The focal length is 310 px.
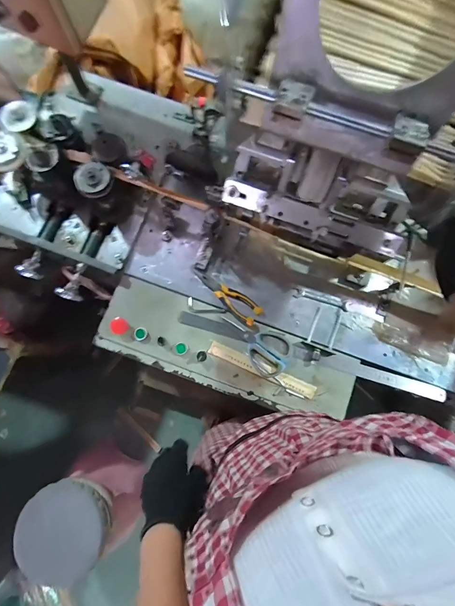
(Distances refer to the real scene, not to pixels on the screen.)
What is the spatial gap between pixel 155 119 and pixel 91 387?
1033mm

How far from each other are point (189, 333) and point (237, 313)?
0.388ft

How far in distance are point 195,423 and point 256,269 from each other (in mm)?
789

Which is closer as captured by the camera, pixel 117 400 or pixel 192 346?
pixel 192 346

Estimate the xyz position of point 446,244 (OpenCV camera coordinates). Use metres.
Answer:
(0.296, -0.079, 0.421)

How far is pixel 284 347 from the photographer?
0.707 meters

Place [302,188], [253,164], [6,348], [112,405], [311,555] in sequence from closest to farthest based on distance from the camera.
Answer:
[311,555] < [302,188] < [253,164] < [6,348] < [112,405]

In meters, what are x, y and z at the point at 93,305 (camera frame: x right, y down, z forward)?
(-0.506, 0.011, 1.171)

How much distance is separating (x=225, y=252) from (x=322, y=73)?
481 mm

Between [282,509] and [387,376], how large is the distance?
562mm

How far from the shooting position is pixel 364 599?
169 mm

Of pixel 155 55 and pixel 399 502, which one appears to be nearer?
pixel 399 502

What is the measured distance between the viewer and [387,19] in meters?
0.345

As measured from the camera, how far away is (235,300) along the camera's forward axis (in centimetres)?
71.5

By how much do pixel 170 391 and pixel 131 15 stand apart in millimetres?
1412

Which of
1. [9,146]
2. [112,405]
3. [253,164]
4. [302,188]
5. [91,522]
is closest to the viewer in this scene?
[302,188]

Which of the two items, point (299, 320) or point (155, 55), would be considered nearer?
point (299, 320)

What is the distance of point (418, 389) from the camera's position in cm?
69.2

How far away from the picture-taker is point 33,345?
43.59 inches

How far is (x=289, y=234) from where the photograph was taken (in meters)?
0.640

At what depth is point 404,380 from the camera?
696mm

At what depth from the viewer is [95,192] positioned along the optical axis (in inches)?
25.59

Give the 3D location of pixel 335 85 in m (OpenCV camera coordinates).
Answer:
(0.102, -0.206, 0.294)
